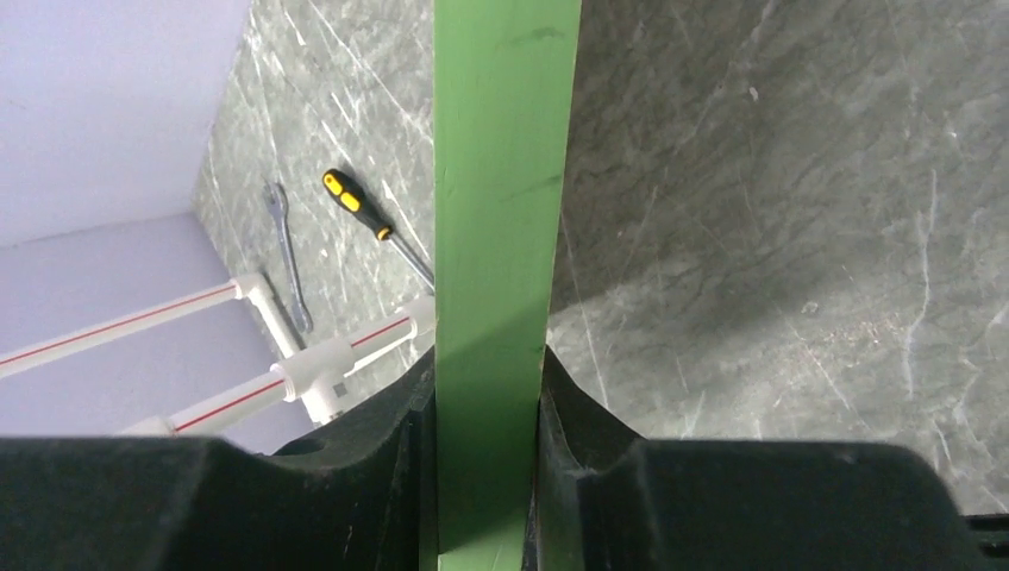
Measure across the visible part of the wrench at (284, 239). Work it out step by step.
Actual span ≈ 22.3 cm
Edges: (272, 184), (306, 332)
Apparent span = √((306 − 272)² + (332 − 184)²) = 152 px
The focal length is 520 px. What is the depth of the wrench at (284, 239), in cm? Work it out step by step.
Depth = focal length × actual span / apparent span = 520 × 22.3 / 152 = 76.3 cm
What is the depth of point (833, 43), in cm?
26.9
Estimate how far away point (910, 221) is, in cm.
27.3
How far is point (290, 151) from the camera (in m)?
0.640
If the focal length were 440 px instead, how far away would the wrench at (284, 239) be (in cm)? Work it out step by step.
Depth = focal length × actual span / apparent span = 440 × 22.3 / 152 = 64.6 cm
